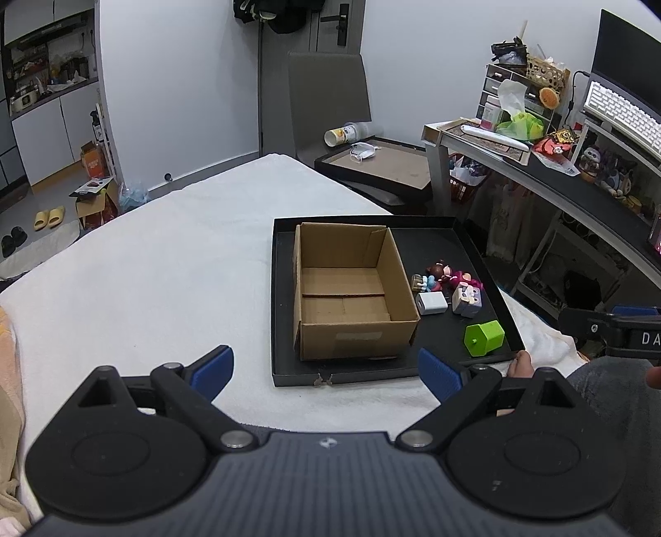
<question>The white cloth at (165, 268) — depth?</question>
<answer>52.9 centimeters</answer>
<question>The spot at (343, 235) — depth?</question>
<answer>49.0 centimeters</answer>
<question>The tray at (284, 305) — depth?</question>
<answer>48.1 centimeters</answer>
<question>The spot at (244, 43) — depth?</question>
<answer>129.5 centimeters</answer>
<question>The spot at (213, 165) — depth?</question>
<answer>166.0 centimeters</answer>
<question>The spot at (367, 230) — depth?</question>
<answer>48.8 centimeters</answer>
